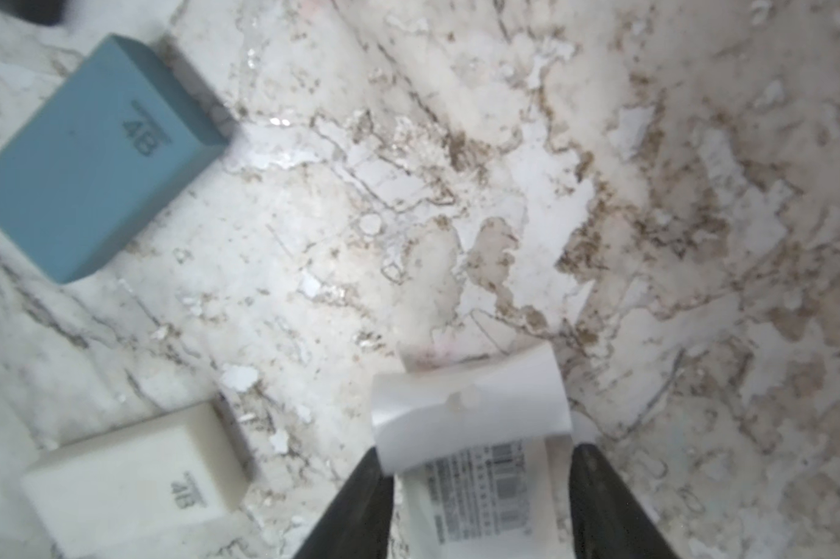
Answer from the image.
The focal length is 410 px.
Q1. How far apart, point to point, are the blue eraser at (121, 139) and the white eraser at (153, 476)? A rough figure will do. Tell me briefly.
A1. Estimated: 7 centimetres.

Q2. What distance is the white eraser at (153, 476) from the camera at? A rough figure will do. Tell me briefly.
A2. 9 centimetres or so.

